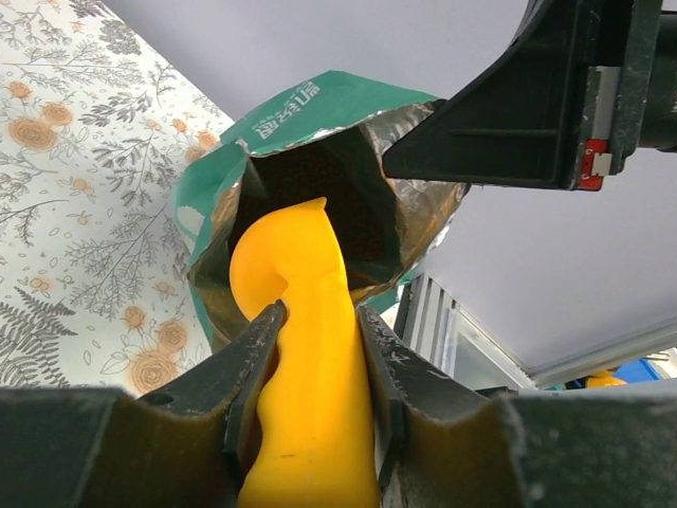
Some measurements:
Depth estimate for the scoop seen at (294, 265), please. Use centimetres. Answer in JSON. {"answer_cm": 16.7}
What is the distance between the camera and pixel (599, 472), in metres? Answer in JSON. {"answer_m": 0.031}
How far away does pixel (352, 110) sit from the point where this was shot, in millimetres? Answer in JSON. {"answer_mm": 209}
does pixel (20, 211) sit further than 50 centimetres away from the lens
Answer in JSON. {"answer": false}
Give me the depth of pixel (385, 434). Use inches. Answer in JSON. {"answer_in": 3.2}
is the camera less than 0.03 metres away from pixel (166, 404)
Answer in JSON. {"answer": false}
